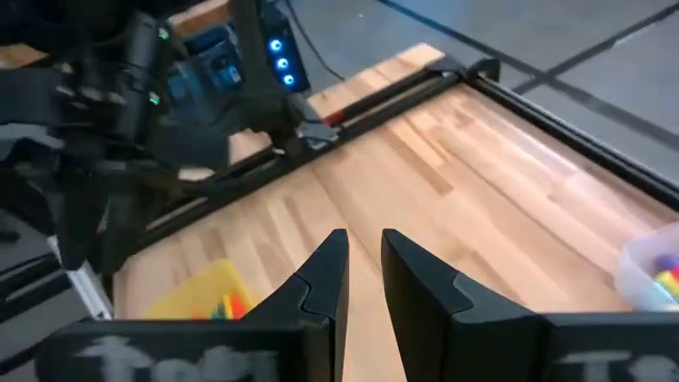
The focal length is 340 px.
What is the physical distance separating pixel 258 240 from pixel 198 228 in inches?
4.83

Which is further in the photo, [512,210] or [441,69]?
[441,69]

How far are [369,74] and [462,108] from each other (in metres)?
0.234

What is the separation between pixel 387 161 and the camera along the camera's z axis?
589mm

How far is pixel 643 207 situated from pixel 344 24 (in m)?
2.864

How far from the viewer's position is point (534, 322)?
0.134 ft

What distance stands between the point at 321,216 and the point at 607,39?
2.342 metres

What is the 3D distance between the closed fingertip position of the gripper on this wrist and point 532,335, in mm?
70

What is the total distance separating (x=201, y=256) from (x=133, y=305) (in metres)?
0.119

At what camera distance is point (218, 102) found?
7.434 ft

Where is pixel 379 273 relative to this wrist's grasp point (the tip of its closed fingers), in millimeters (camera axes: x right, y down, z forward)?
(45, 95, 352)

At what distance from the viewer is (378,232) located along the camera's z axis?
502 mm

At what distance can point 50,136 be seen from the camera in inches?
9.12

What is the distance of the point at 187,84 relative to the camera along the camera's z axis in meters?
2.549

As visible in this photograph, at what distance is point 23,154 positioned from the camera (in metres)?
0.244

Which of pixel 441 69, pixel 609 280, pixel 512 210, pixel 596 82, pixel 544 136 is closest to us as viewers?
pixel 609 280

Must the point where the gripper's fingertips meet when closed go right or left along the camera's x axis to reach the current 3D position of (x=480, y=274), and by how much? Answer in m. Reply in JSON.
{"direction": "right", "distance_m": 0.167}

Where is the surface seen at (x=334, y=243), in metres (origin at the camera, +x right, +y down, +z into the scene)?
(-0.001, 0.015, 0.093)

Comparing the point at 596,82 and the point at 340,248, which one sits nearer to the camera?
the point at 340,248

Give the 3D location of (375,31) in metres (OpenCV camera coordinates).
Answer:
(0.293, -1.238, 2.716)

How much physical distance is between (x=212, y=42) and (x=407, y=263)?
2.563m

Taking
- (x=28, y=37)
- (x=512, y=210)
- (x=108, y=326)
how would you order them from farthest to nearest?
(x=512, y=210) > (x=28, y=37) > (x=108, y=326)

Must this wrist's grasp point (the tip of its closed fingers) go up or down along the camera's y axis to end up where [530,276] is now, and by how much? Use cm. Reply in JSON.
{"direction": "down", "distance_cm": 8.8}

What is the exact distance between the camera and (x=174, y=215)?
602 mm

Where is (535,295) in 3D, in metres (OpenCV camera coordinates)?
(0.230, 0.125, 0.400)

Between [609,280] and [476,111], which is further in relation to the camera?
[476,111]

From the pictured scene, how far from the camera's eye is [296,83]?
222.5 centimetres
